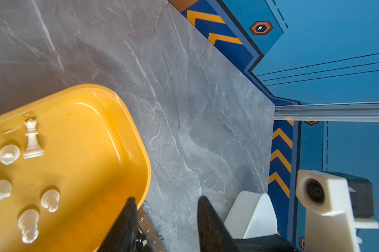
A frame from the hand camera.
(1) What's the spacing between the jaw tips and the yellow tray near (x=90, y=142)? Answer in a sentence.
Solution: Distance is 7.7 inches.
